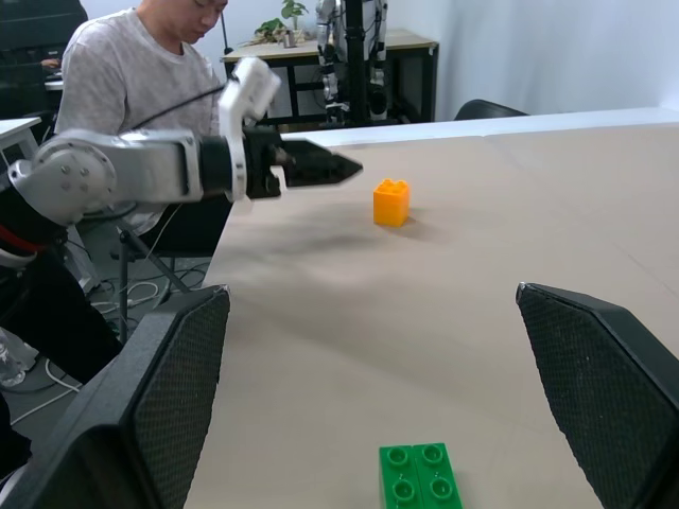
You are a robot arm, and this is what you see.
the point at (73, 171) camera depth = 12.5in
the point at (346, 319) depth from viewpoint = 12.9in
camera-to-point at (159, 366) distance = 2.5in
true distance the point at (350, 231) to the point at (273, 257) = 3.5in
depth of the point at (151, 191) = 13.4in
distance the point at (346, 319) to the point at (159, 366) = 10.5in
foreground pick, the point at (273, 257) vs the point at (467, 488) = The point at (467, 488)
